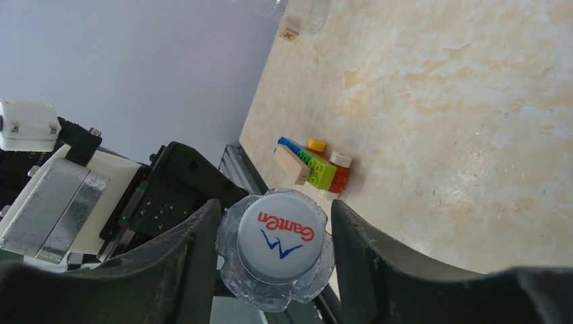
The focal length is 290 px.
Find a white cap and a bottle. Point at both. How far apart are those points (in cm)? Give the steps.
White cap: at (281, 229), depth ~ 11.4 cm
Bottle: at (275, 248), depth ~ 11.2 cm
Difference in the image plane ~ 0.7 cm
Depth difference = 11.4 - 11.2 = 0.2 cm
Straight-line distance = sqrt(difference in the image plane**2 + depth difference**2) = sqrt(0.7**2 + 0.2**2) = 0.7 cm
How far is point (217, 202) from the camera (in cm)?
13.5
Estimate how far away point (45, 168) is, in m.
0.13
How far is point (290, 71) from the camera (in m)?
0.57
